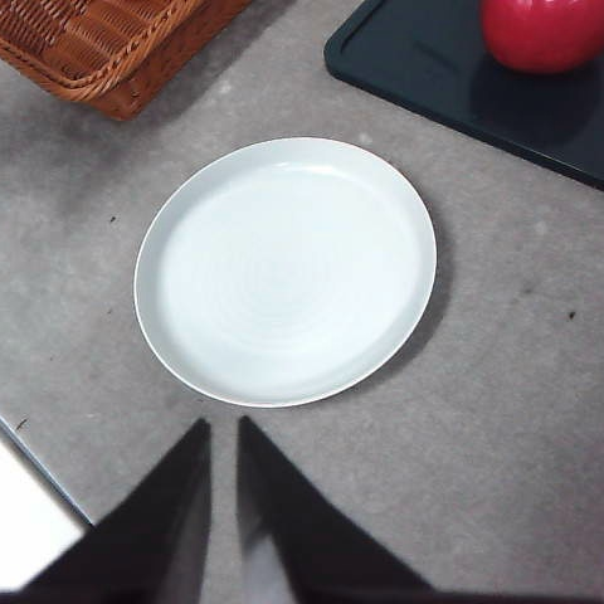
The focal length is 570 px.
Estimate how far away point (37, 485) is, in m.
0.347
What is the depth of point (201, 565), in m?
0.106
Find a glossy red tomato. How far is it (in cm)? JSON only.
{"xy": [536, 37], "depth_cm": 32.5}
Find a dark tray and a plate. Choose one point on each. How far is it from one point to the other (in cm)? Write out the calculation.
Dark tray: pixel (417, 53), depth: about 40.0 cm
Plate: pixel (285, 277), depth: about 35.5 cm
Difference in the image plane: about 18.6 cm
Depth difference = 40.0 - 35.5 = 4.5 cm
Straight-line distance = sqrt(difference in the image plane^2 + depth difference^2) = sqrt(18.6^2 + 4.5^2) = 19.1 cm
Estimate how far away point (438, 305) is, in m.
0.323
